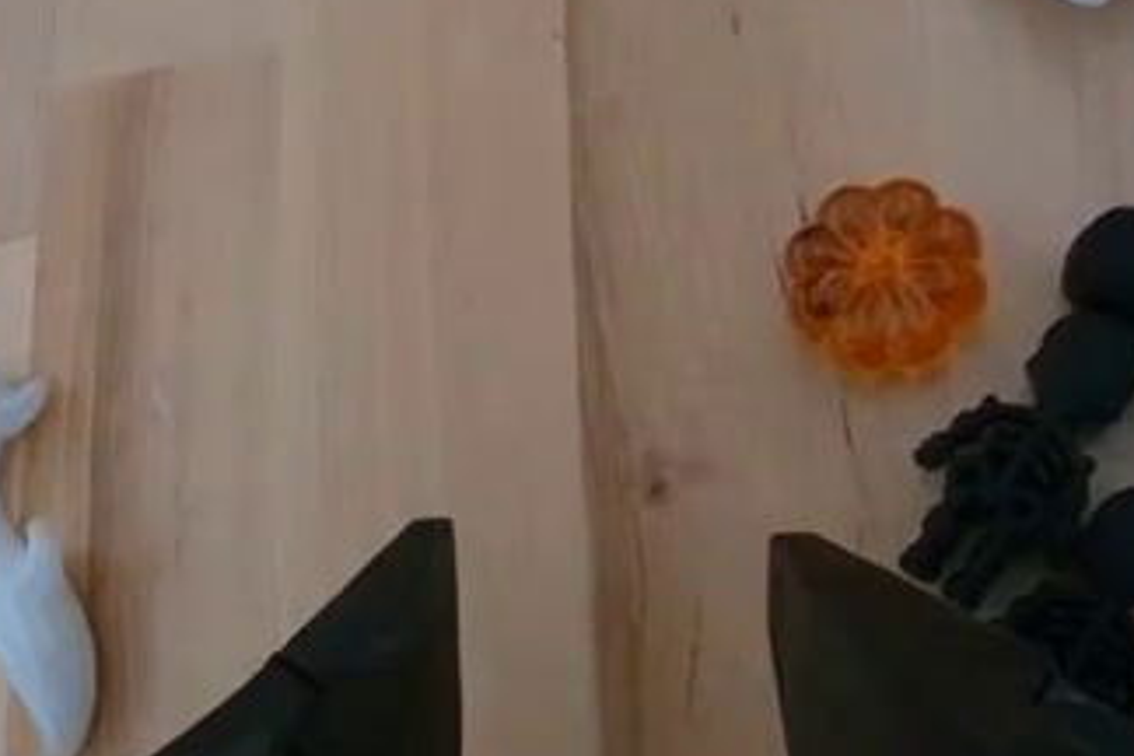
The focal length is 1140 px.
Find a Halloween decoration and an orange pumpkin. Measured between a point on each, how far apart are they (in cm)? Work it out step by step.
Halloween decoration: pixel (1093, 386), depth ≈ 11.9 cm
Orange pumpkin: pixel (883, 278), depth ≈ 13.0 cm
Offset in the image plane ≈ 2.3 cm
Depth offset = 13.0 − 11.9 = 1.1 cm
Total distance = √(offset in the image plane² + depth offset²) = √(2.3² + 1.1²) = 2.5 cm
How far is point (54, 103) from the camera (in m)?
0.19
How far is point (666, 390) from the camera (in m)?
0.14
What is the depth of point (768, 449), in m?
0.14
